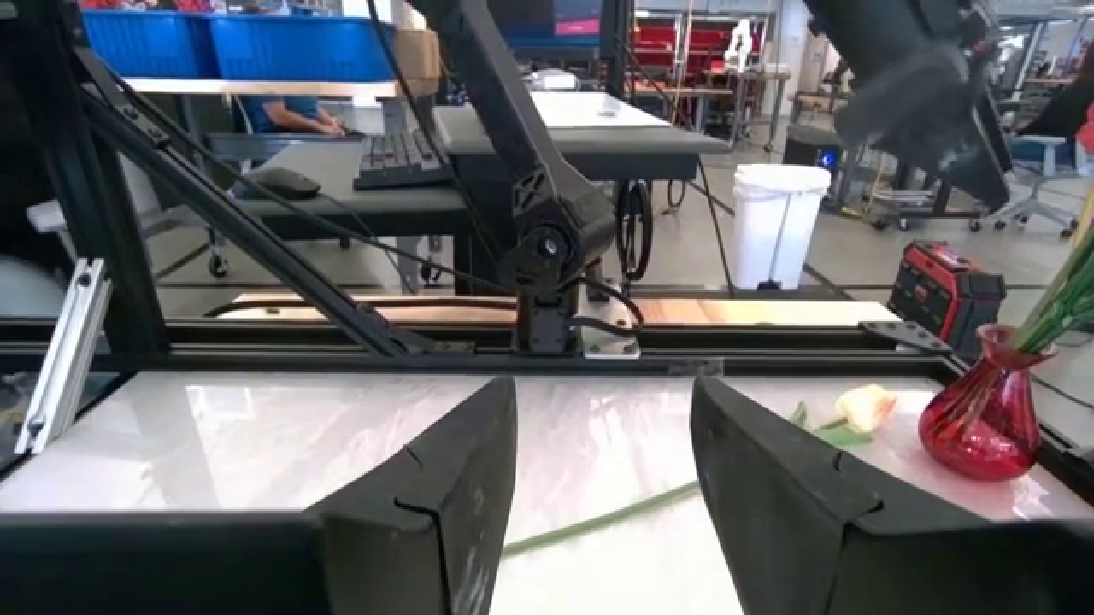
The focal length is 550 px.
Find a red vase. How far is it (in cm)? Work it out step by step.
Pixel: (978, 421)
Edge pixels: (961, 472), (1020, 352)
Size in pixels = sqrt((1020 - 961)^2 + (472 - 352)^2) = 134 px
True size: about 9.2 cm
Depth = focal length * true size / size in pixels = 550 * 9.2 / 134 = 37.8 cm
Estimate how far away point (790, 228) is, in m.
2.964
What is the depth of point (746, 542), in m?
0.081
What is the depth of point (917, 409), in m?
0.464
